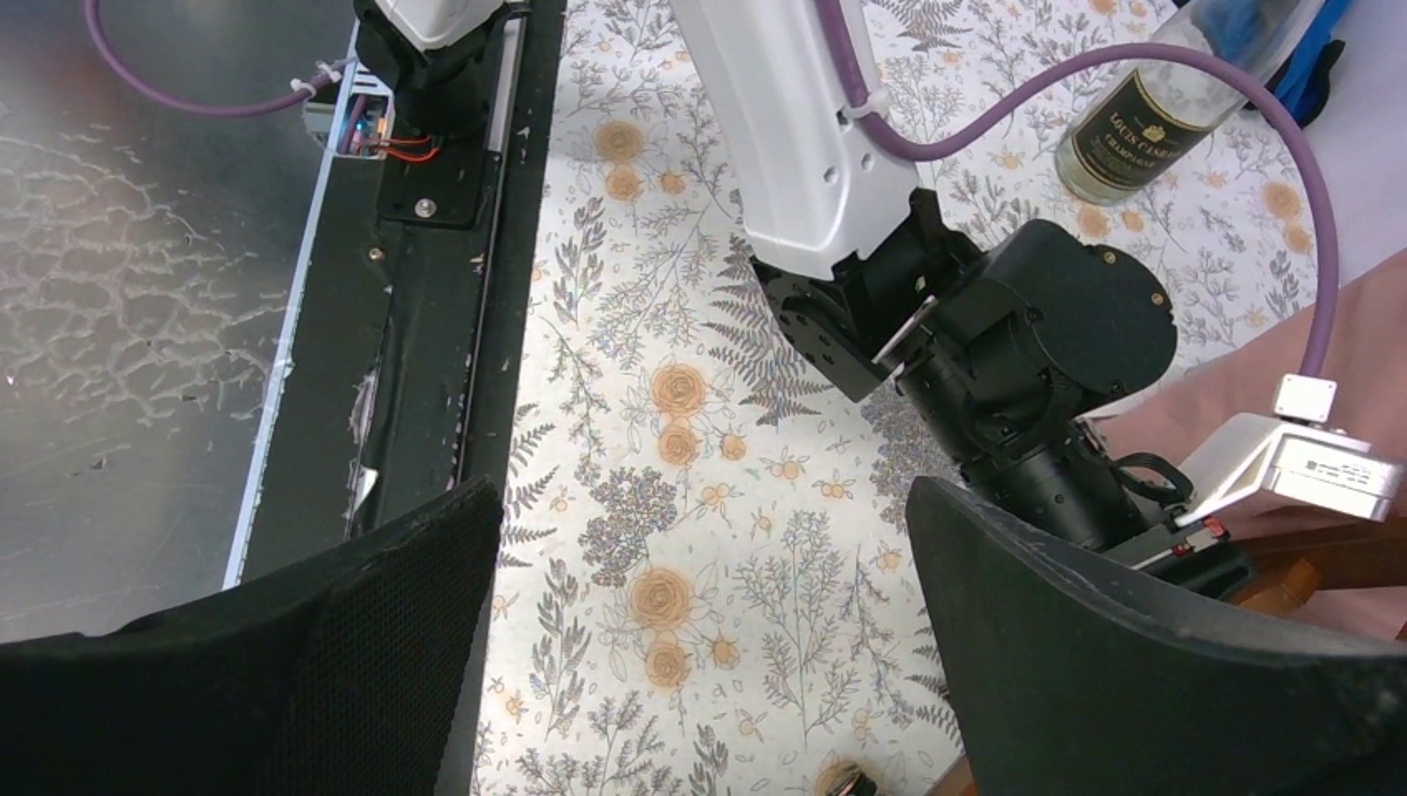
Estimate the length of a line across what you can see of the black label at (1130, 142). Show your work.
Actual span: about 7.1 cm
Opposite edges: (1096, 178), (1162, 110)
Span in the image = sqrt((1162 - 1096)^2 + (178 - 110)^2) = 95 px
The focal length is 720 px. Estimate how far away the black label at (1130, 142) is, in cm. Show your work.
Depth = focal length * actual span / span in the image = 720 * 7.1 / 95 = 53.8 cm
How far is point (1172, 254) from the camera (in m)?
0.623
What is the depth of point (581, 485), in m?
0.494
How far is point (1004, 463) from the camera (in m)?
0.298
